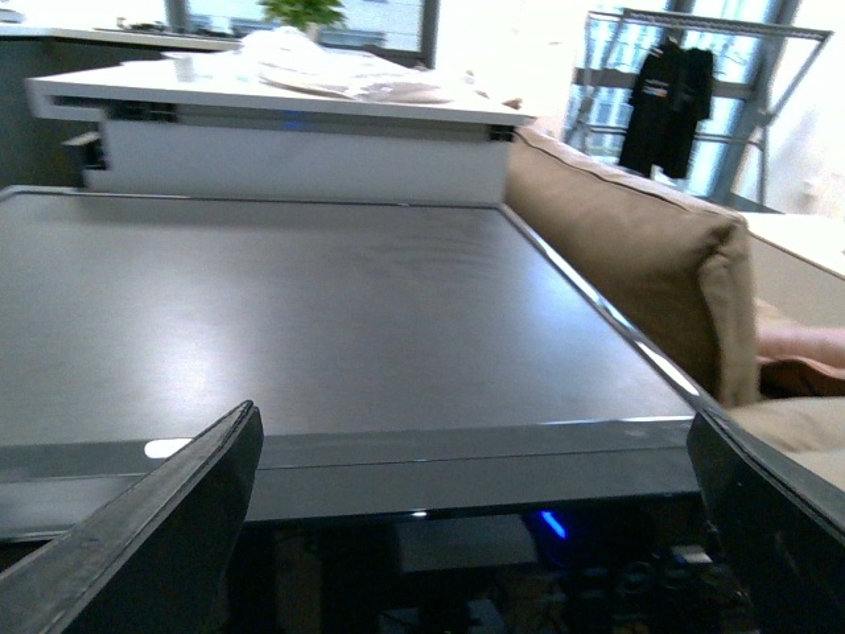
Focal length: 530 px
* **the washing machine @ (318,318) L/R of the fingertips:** left
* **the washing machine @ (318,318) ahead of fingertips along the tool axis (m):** 0.271
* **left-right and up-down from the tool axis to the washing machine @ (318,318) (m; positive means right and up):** [-0.088, -0.130]
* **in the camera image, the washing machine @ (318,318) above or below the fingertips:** above
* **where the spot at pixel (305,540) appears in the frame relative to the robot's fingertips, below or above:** below
